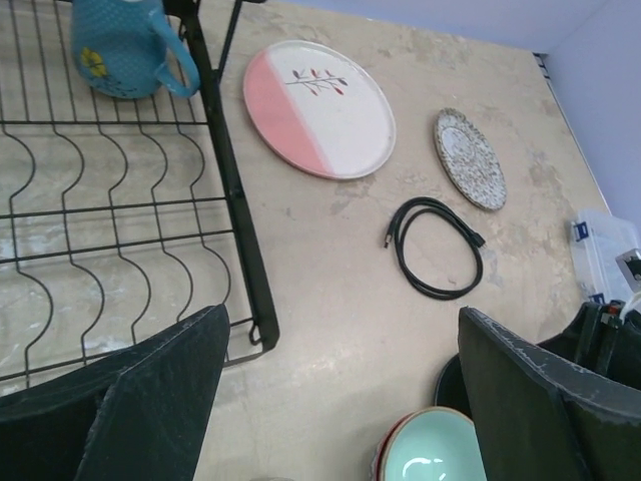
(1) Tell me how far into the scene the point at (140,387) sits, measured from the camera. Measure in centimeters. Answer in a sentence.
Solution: The point at (140,387) sits 9.3 centimeters from the camera.
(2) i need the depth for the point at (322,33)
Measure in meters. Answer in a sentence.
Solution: Along the camera's viewing axis, the point at (322,33) is 0.634 meters out.
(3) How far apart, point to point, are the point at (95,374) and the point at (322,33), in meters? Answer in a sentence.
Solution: The point at (95,374) and the point at (322,33) sit about 0.637 meters from each other.
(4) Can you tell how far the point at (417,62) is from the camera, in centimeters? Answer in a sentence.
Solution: In this image, the depth of the point at (417,62) is roughly 69.5 centimeters.
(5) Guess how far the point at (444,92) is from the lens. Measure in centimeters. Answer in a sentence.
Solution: Along the camera's viewing axis, the point at (444,92) is 69.3 centimeters out.
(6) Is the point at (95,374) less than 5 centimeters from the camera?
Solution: No
